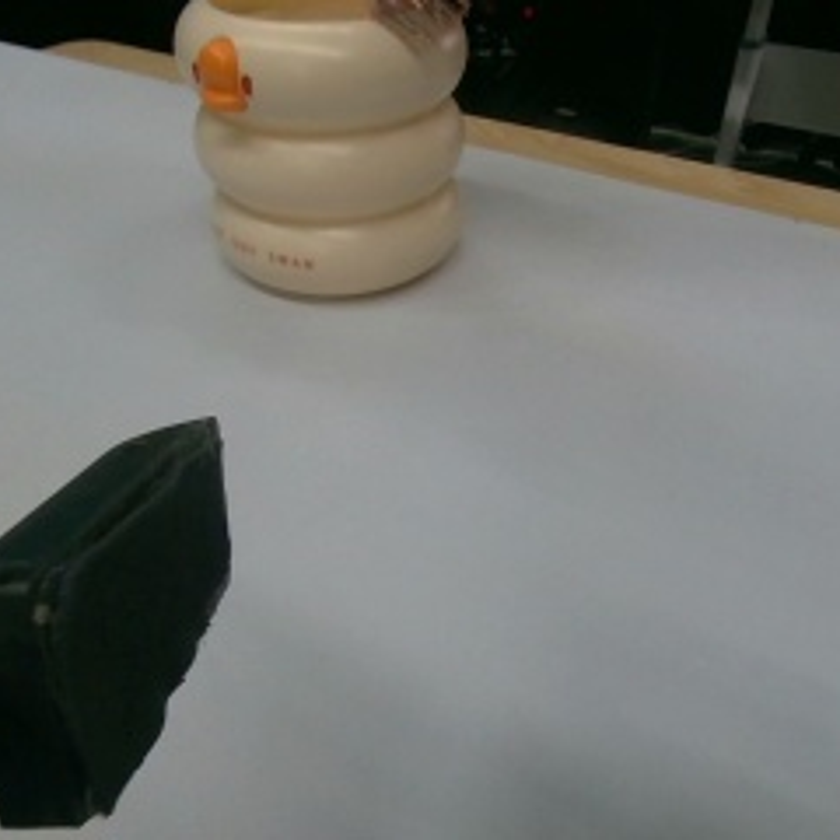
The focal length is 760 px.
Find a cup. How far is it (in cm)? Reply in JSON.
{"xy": [323, 141], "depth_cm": 25.5}
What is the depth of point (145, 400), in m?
0.247
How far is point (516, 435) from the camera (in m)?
0.239
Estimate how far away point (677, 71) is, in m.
1.595
